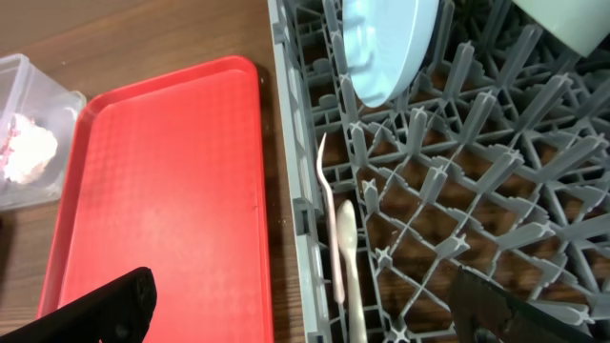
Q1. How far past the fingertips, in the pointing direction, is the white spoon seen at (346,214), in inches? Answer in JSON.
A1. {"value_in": 6.9}

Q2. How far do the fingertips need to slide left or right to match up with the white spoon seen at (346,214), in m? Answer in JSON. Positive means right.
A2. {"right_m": 0.040}

